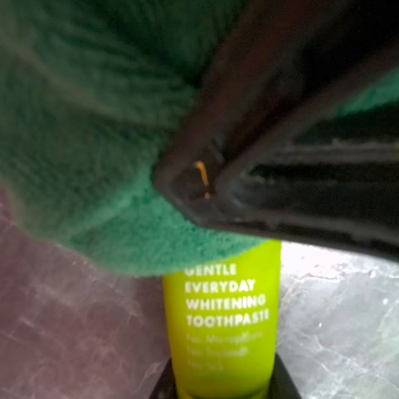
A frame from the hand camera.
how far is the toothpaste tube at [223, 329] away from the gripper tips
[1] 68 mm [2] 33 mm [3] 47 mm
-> [2] 33 mm
